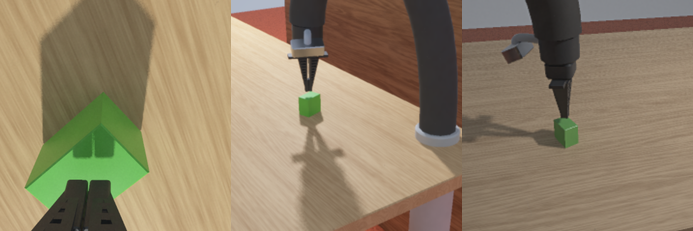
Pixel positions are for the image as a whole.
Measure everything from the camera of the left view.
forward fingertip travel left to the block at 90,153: 0.012 meters
